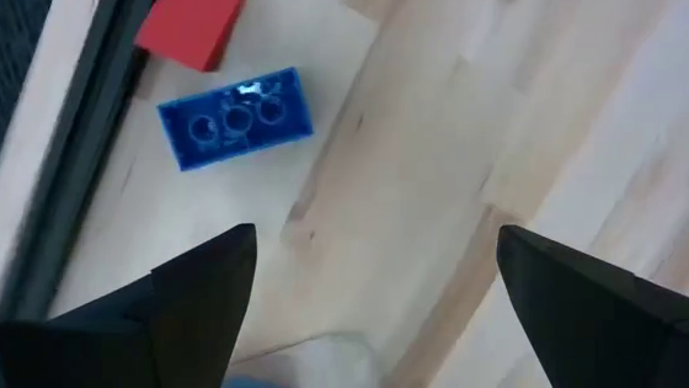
If every pixel's x were replaced by width minus x, which side would the blue block located at 235,131 land on, left or right?
Options: right | left
=> right
Suppose you stand behind the camera facing the same way. Which shoulder, left or right, is the red block located at 199,5 farther from?
Options: right | left
=> right
